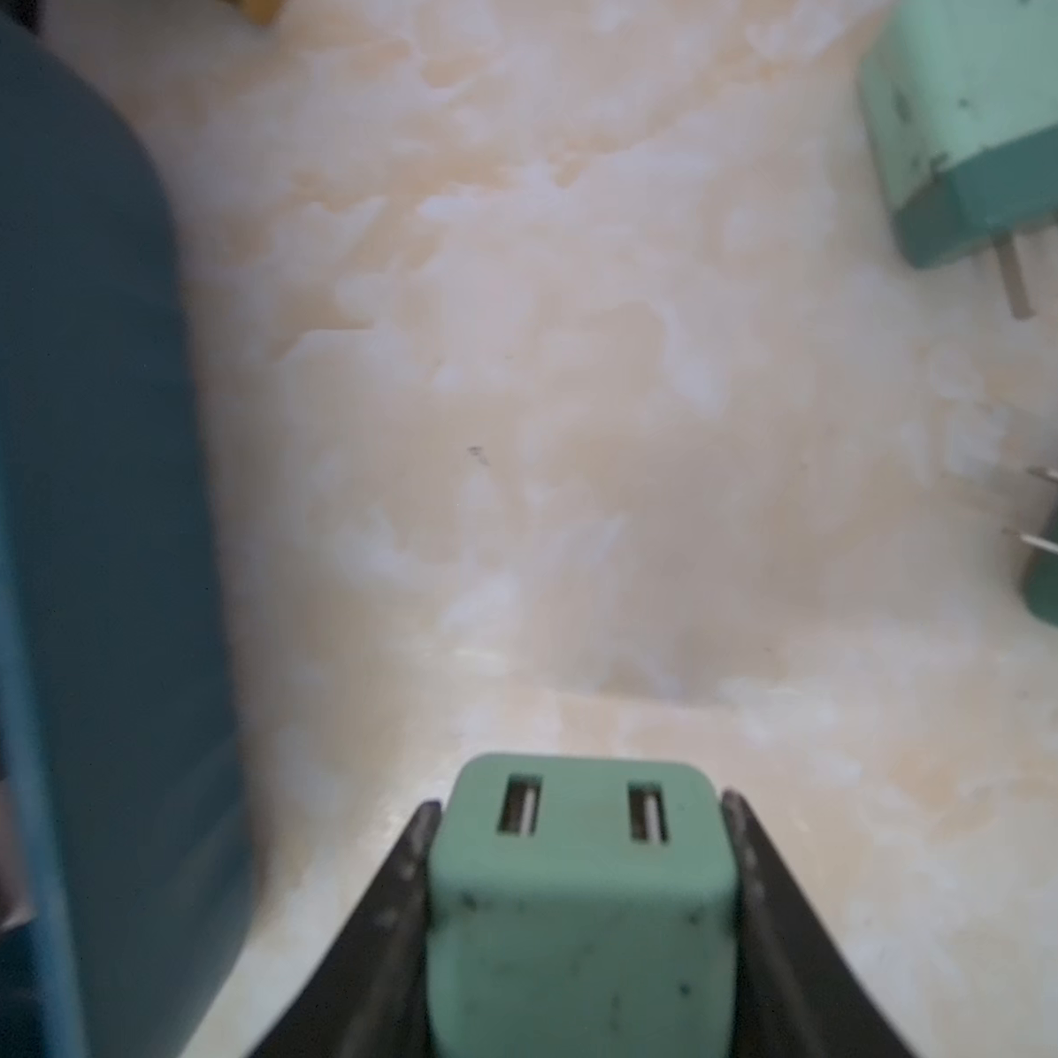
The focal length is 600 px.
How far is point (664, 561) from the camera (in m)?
0.139
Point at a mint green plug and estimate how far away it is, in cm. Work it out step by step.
Position in the image: (581, 941)
Edge pixels: (431, 905), (735, 909)
Span in the image = √((735 − 431)² + (909 − 905)²) = 304 px
Physical span ≈ 3.3 cm
Depth = focal length × physical span ÷ span in the image = 600 × 3.3 ÷ 304 = 6.5 cm
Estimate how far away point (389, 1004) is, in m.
0.055
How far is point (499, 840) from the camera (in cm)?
6.9
